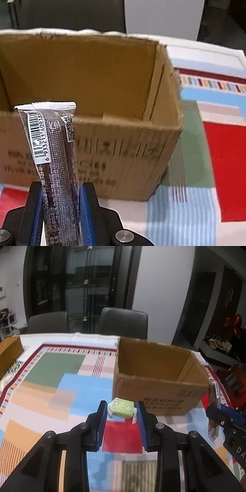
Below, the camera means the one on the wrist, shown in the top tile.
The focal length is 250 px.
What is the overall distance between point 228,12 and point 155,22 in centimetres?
245.7

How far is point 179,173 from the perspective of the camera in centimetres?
34.8

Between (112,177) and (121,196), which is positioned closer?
(112,177)

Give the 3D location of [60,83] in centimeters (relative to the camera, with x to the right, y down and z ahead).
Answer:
(-8.8, -5.8, 34.2)

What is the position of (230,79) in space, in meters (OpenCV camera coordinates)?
(0.259, -0.100, 0.537)

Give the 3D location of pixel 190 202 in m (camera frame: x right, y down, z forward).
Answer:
(0.095, 0.105, 0.314)

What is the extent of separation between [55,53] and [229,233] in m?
0.339

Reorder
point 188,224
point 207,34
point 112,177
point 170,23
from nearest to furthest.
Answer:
point 112,177 → point 188,224 → point 170,23 → point 207,34

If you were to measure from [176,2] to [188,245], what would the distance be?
1.275 metres

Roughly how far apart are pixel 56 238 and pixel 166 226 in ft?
0.717

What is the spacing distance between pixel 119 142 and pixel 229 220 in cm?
21.5

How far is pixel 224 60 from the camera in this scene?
23.48 inches

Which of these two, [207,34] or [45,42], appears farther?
[207,34]

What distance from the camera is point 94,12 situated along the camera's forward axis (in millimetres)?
803

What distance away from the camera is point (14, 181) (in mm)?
282

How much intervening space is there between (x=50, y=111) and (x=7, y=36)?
0.241m

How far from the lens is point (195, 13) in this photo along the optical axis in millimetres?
1277

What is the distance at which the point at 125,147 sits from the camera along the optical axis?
0.216m

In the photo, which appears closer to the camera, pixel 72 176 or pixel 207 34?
pixel 72 176

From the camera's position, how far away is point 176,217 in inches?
11.71

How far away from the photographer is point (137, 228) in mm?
284

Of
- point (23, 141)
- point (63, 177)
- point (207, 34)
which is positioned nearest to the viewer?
point (63, 177)

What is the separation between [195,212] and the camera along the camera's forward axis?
303mm
